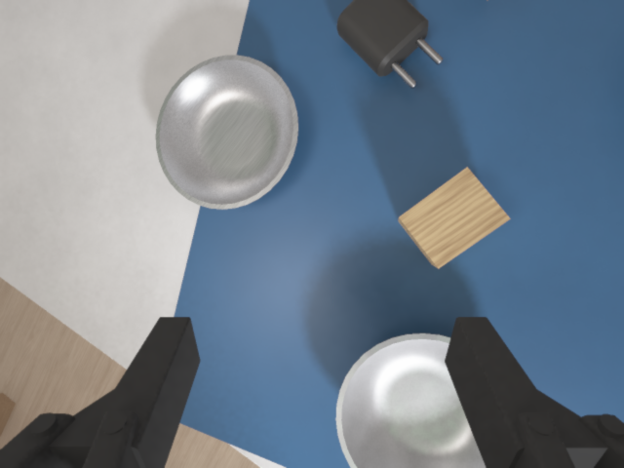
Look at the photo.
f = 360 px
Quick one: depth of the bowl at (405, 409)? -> 8.4 inches
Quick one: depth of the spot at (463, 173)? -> 7.1 inches
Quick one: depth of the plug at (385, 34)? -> 8.0 inches
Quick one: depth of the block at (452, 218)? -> 7.1 inches
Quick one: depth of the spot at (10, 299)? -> 44.6 inches
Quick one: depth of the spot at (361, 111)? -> 8.9 inches
